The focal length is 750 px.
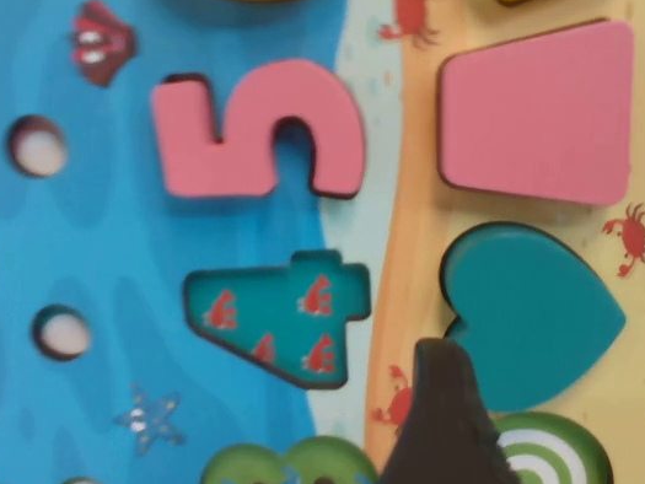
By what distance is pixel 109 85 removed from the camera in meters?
0.143

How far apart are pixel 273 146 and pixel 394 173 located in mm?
24

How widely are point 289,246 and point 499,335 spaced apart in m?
0.044

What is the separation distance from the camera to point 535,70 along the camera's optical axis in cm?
13.0

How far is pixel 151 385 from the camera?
15.5 centimetres

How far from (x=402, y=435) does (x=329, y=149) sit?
6.6 centimetres

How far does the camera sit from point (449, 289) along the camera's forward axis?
0.141 m

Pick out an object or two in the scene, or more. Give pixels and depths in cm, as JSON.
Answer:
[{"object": "pink trapezoid", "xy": [539, 113], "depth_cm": 13.1}, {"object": "teal heart", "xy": [533, 315], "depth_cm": 14.0}]

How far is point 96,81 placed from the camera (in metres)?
0.143

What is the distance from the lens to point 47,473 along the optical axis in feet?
0.532

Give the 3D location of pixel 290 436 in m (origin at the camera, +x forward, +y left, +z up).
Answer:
(0.156, 0.007, -0.040)

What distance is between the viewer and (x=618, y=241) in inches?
5.60

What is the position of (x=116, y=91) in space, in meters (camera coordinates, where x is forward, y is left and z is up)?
(0.143, 0.039, 0.028)

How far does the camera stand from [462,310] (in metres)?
0.141

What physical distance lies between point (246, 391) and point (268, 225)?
1.39 inches
